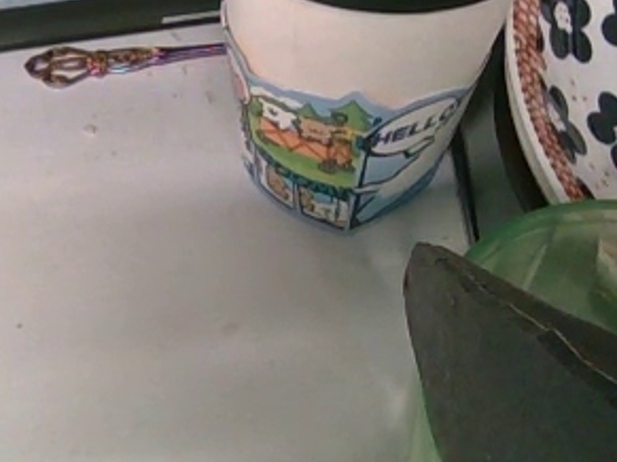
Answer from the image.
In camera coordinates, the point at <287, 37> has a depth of 20.4cm.
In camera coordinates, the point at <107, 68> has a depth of 30.3cm.
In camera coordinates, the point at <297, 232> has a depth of 27.2cm.
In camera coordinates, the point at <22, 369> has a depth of 23.6cm.
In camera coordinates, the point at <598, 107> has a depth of 25.4cm.
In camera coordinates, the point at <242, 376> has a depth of 24.3cm.
